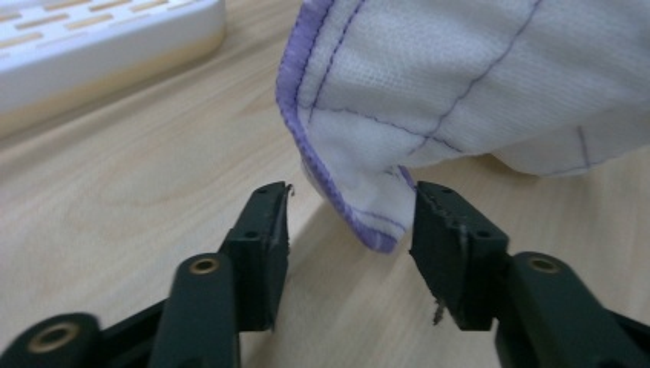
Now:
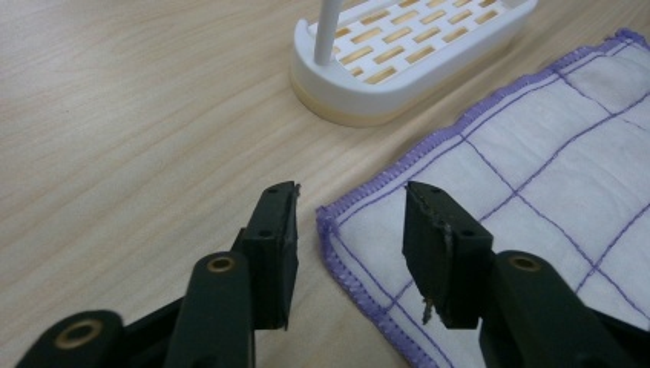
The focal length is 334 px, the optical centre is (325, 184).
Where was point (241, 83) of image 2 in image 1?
out of view
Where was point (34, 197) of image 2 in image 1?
out of view
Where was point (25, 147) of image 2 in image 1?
out of view
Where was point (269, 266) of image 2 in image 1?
on the gripper
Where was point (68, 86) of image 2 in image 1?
out of view
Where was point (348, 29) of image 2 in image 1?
out of view
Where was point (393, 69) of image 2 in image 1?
out of view
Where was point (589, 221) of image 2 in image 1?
hidden
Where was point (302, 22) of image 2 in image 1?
out of view
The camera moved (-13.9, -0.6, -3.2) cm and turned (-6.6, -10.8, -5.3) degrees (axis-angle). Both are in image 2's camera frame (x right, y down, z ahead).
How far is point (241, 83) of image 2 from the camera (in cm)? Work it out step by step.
In image 1: out of view, so can't triangulate
Depth by eye ≈ 17.2 cm
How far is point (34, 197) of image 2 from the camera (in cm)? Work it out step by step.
In image 1: out of view, so can't triangulate
Depth by eye ≈ 13.1 cm
